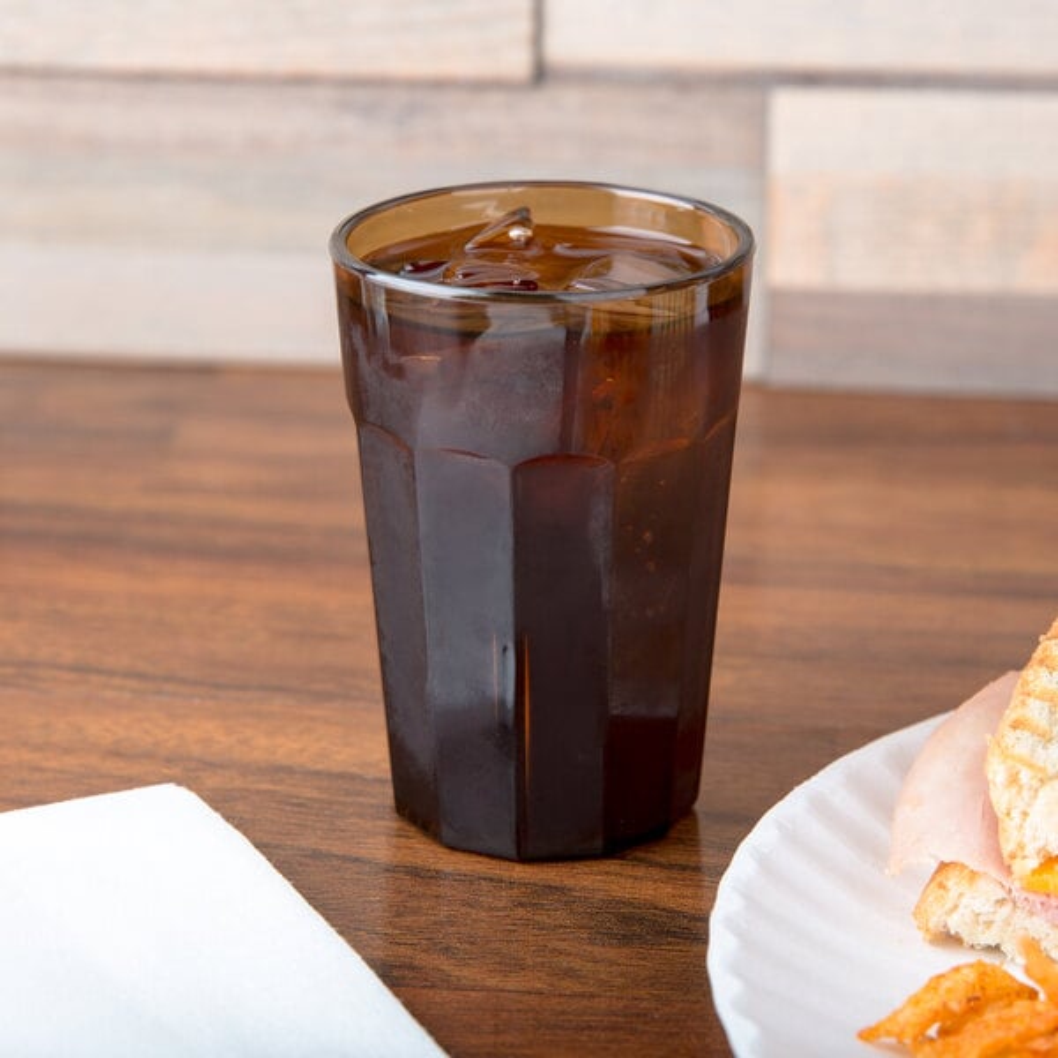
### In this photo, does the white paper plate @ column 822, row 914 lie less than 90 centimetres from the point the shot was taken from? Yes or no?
Yes.

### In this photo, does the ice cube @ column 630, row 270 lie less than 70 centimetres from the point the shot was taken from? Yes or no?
Yes.

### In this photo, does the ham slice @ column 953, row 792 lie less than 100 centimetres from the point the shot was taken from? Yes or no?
Yes.

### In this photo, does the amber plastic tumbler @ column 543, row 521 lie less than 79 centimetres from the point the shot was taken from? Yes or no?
Yes.

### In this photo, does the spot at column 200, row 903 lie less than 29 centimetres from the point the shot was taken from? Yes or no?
No.

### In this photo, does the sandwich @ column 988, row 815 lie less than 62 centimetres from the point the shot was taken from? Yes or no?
Yes.

